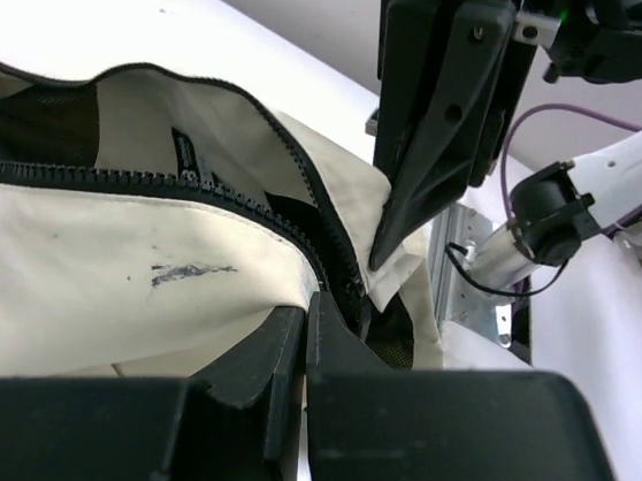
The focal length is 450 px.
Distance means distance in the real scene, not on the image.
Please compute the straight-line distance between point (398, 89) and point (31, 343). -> About 0.177 m.
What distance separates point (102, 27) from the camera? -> About 0.536 m.
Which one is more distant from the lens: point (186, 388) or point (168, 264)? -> Point (168, 264).
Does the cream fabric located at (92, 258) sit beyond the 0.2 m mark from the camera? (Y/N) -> N.
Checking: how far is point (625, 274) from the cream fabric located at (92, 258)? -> About 0.841 m.
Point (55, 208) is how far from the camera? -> About 0.131 m.
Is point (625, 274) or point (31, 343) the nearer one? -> Point (31, 343).
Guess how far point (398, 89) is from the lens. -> About 0.210 m.
